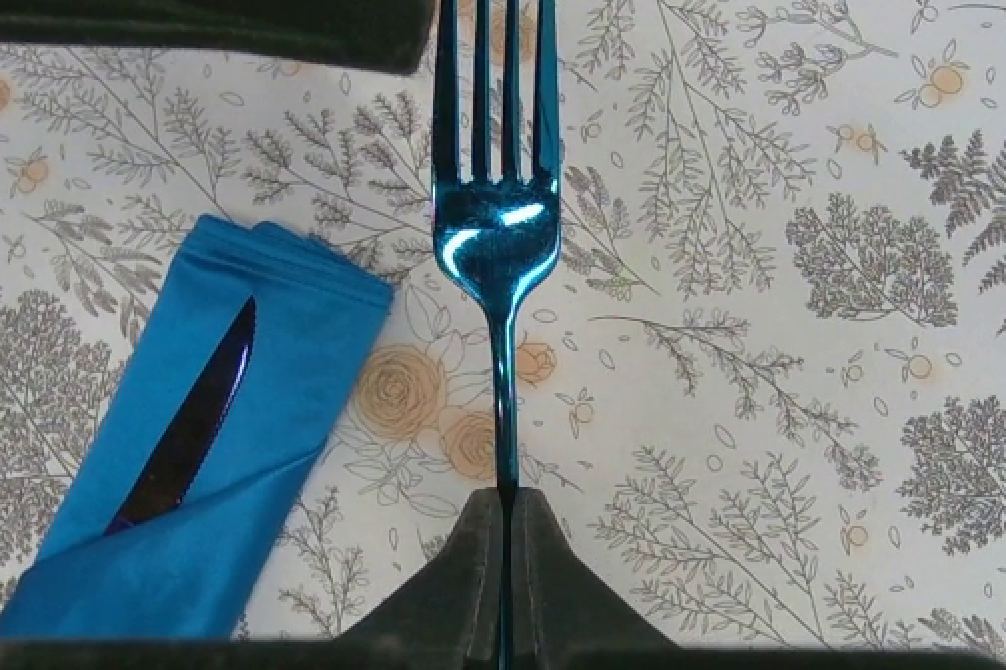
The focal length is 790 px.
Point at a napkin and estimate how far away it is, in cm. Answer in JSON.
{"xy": [172, 577], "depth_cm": 29.9}
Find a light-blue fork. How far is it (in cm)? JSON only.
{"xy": [498, 228], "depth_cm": 14.3}
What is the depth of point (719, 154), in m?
0.325
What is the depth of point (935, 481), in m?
0.305
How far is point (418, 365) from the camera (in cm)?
32.3
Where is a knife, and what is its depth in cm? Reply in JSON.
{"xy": [164, 479], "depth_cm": 31.4}
